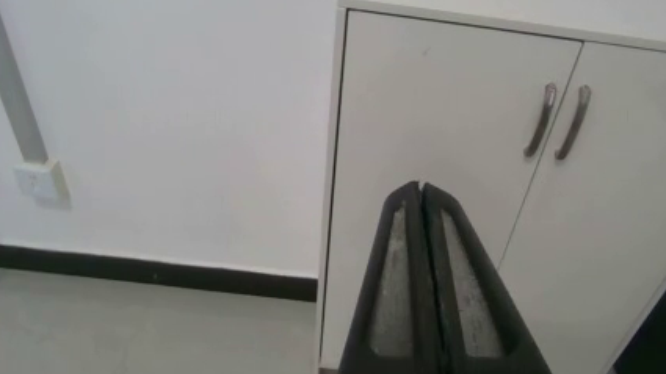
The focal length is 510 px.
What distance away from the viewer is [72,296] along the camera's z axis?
3.485 feet

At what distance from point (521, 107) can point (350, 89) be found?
6.78 inches

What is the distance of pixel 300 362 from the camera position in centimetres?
96.9

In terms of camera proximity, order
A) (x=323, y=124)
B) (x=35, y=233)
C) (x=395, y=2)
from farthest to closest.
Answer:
(x=35, y=233) → (x=323, y=124) → (x=395, y=2)

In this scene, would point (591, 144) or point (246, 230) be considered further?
point (246, 230)

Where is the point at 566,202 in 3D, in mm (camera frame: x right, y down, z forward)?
(271, 18, 578)

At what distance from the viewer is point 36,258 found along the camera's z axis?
3.544 feet

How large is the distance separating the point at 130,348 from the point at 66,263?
0.237 meters

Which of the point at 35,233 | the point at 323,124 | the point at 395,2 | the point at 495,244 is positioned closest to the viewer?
the point at 395,2

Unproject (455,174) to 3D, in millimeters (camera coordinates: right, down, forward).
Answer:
(136, -14, 564)

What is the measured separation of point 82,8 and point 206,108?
0.210 meters

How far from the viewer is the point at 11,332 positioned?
0.996 m

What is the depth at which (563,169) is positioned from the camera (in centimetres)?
55.1

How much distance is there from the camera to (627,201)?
0.569 meters

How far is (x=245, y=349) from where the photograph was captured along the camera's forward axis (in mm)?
983

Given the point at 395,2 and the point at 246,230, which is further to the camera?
the point at 246,230

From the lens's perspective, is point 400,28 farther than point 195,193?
No

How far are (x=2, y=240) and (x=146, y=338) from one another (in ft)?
1.162

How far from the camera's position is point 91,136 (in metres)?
0.898

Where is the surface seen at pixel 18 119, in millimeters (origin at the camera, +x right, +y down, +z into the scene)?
(-500, -106, 878)

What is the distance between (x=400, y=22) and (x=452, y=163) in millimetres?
164

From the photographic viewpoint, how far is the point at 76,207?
995 millimetres

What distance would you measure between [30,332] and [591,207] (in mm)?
993
